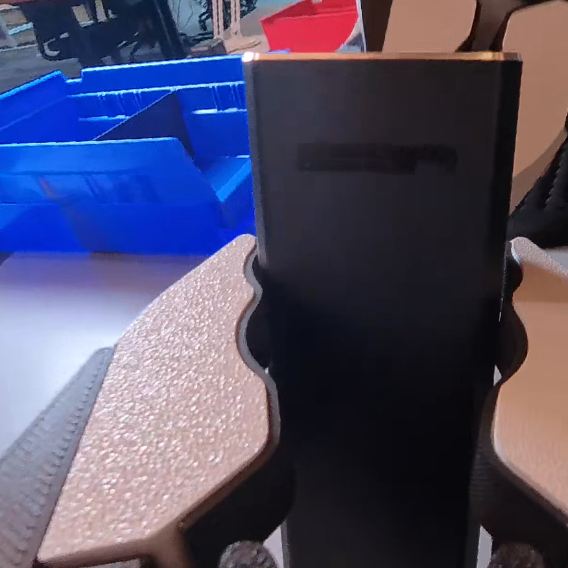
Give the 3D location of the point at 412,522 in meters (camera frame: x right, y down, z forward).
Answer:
(0.032, 0.056, 0.120)

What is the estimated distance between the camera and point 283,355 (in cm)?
11.6

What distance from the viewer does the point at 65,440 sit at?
81mm

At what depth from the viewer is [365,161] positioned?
9.5 cm

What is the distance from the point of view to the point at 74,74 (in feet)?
15.735

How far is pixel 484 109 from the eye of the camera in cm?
8.6

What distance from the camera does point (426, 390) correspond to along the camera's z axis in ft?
0.355

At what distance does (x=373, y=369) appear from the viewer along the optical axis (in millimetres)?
110

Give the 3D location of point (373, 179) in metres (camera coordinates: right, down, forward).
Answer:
(0.018, -0.020, 0.096)

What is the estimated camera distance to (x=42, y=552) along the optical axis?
0.221ft

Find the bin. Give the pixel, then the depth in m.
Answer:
(65, 170), 0.419 m
